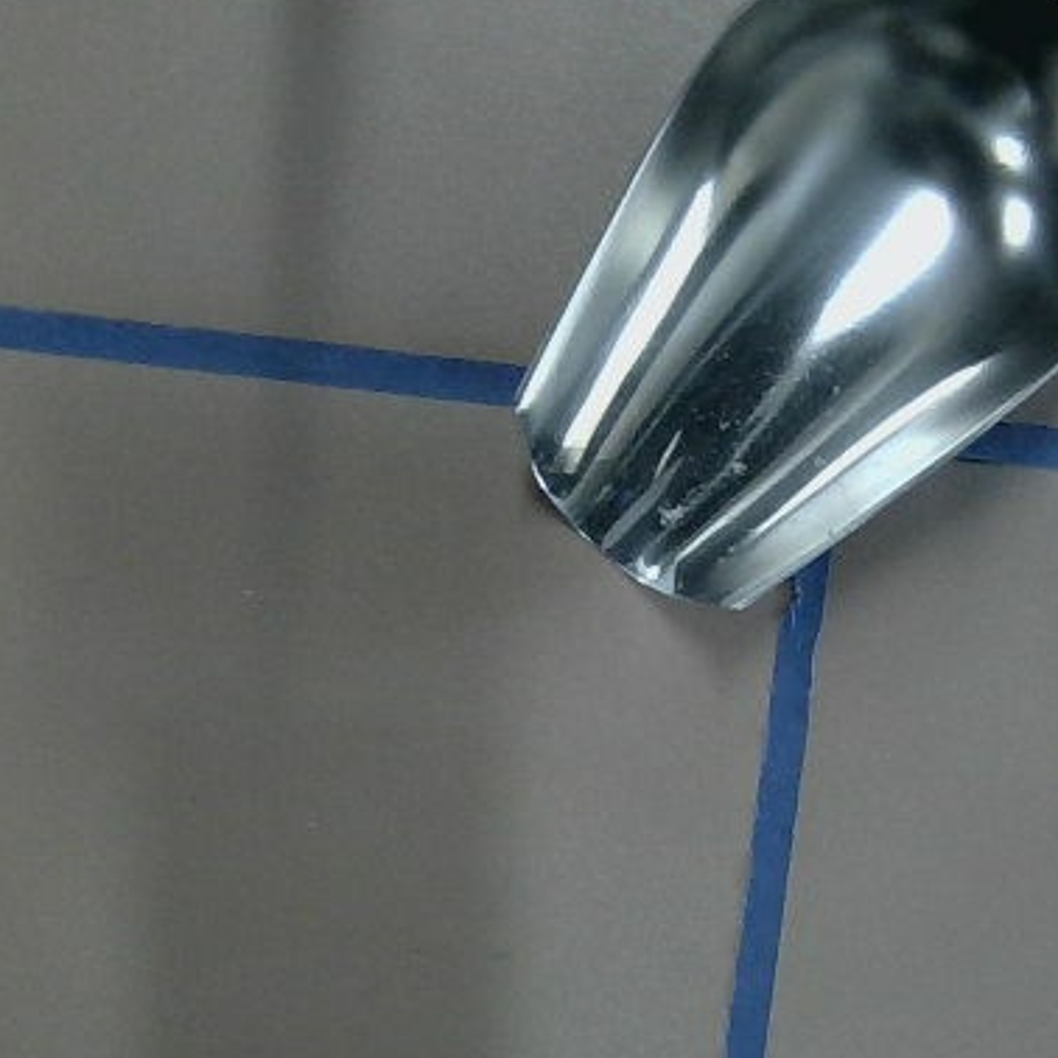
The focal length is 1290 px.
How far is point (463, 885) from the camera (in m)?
0.318
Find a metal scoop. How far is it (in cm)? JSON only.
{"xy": [841, 264], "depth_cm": 28.3}
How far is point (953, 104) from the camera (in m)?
0.272
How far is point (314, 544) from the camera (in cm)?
31.0
